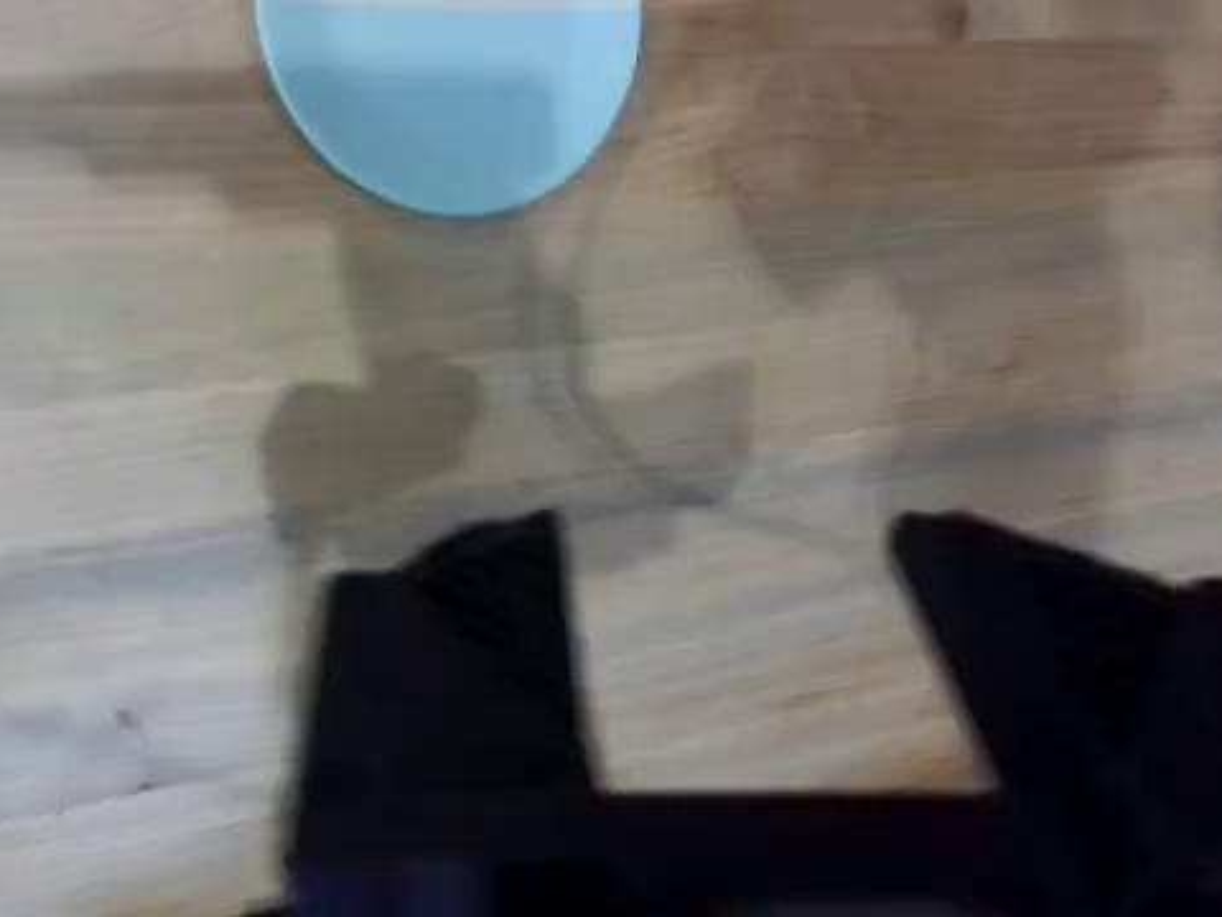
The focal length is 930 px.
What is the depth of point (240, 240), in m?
0.280
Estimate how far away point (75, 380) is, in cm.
27.8
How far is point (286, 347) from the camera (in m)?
0.292
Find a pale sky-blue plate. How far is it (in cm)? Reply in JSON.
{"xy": [449, 103], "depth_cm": 28.1}
